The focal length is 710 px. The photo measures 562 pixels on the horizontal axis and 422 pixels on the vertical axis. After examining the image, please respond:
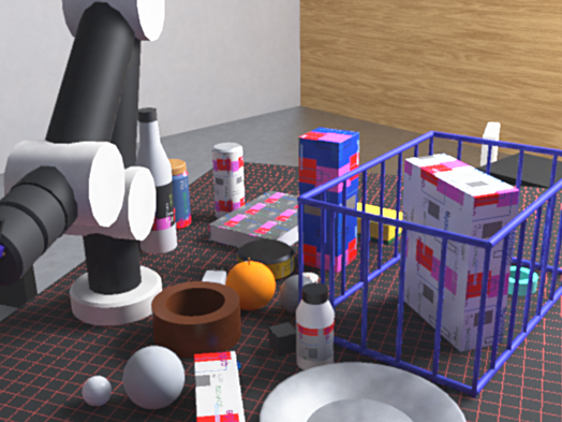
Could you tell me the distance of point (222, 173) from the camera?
123.3 cm

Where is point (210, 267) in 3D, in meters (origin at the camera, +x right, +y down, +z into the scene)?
(-0.109, 0.088, 1.096)

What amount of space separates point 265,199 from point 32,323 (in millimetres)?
495

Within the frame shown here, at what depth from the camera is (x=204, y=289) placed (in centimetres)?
93.2

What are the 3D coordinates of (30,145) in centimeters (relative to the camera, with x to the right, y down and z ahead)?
(-28.3, -7.4, 78.7)

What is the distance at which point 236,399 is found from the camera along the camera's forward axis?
28.34 inches

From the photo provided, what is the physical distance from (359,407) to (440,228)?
0.799ft

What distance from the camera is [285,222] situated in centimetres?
118.4

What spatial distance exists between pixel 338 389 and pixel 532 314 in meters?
0.32

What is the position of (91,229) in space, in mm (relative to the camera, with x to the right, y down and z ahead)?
(-244, 23, 902)

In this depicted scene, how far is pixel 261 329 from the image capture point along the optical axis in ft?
3.04

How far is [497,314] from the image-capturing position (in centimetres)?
79.5

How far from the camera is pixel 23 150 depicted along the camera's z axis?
0.78 meters

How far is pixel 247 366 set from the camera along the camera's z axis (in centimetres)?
84.6

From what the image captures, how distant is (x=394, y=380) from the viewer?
31.17 inches

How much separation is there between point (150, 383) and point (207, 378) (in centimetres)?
6.1
